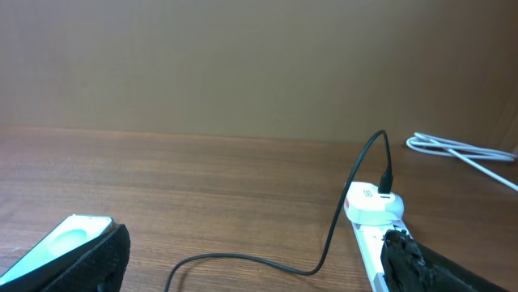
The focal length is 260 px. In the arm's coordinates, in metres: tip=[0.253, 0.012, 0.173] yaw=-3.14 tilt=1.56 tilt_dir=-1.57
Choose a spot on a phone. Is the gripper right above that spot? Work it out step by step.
Phone: at (82, 227)
Where the gripper would land: below the image
Error right in the image ≈ -0.229 m
Error up in the image ≈ 0.192 m
Image right, in the arm's axes = (cos(yaw), sin(yaw)) = (cos(-3.14), sin(-3.14)) = (-1.000, -0.002)
Image up, in the arm's axes = (-sin(yaw), cos(yaw)) = (0.002, -1.000)
Move = error right × image right + error up × image up = -0.229 × (-1.000, -0.002) + 0.192 × (0.002, -1.000) = (0.229, -0.192) m
Goal = tip + move = (0.253, 0.012) + (0.229, -0.192) = (0.482, -0.180) m
Length of the move = √(0.229² + (-0.192)²) = 0.299 m
Lined up (within 0.02 m)? 0.299 ≥ 0.02, so no
